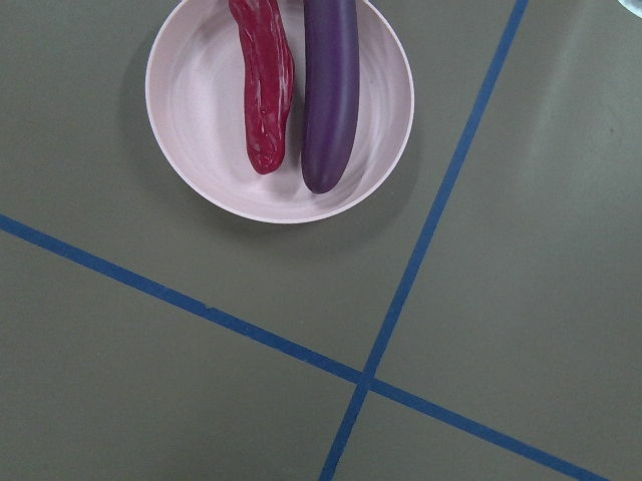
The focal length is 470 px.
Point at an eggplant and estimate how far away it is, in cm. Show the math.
Position in the image: (331, 110)
Endpoints: (305, 96), (358, 97)
Size in pixels = sqrt((358 - 305)^2 + (97 - 96)^2) = 53 px
Actual size ≈ 3.8 cm
Distance = focal length * actual size / size in pixels = 470 * 3.8 / 53 = 33.7 cm
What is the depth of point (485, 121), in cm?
39.3
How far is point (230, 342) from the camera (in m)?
0.352
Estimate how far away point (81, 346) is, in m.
0.339
